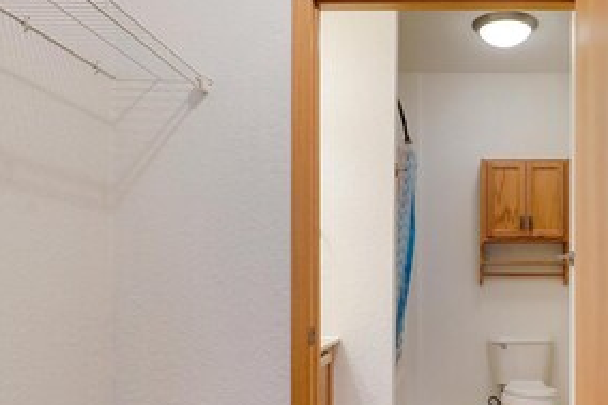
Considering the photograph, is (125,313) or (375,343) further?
(375,343)

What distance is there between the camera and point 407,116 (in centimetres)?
453

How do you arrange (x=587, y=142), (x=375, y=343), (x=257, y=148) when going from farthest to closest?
(x=375, y=343)
(x=257, y=148)
(x=587, y=142)

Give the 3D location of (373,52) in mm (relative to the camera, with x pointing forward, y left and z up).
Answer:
(3069, -348, 698)

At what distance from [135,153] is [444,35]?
2.36m

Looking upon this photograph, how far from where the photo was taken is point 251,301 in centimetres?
203

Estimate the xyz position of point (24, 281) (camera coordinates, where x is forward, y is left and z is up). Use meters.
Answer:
(1.76, 0.68, -0.21)

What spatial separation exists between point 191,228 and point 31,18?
0.68 m

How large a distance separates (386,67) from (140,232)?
1.47 meters

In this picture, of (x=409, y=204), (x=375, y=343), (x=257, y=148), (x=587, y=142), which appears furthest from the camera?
(x=409, y=204)

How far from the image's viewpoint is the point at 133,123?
2.18 metres

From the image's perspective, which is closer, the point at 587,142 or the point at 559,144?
the point at 587,142

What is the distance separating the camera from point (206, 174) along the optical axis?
211 centimetres

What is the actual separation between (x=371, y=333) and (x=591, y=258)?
1.47 metres

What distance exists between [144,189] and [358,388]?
1.35m

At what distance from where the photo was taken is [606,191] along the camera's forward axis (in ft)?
4.77

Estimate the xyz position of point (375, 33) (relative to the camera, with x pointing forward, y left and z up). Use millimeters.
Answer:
(3067, -358, 785)

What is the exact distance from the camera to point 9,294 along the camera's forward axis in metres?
1.71

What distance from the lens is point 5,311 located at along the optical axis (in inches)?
66.5

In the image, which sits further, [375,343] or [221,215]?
[375,343]

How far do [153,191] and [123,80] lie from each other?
36cm

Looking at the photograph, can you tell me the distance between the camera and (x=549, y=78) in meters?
4.39

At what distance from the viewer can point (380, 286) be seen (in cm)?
295
